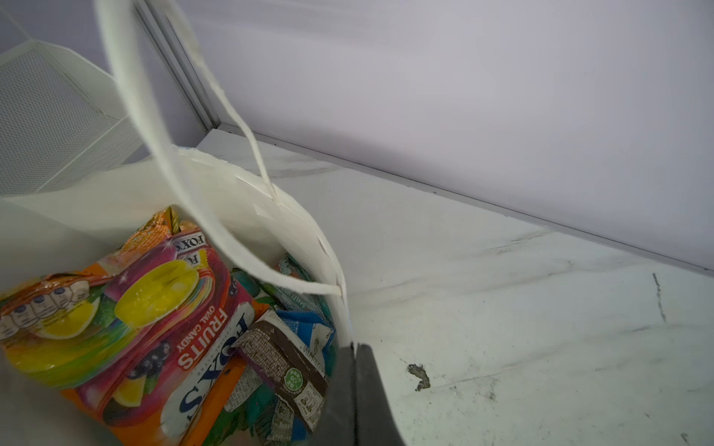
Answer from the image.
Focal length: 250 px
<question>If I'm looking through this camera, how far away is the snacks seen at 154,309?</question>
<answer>~17.1 cm</answer>
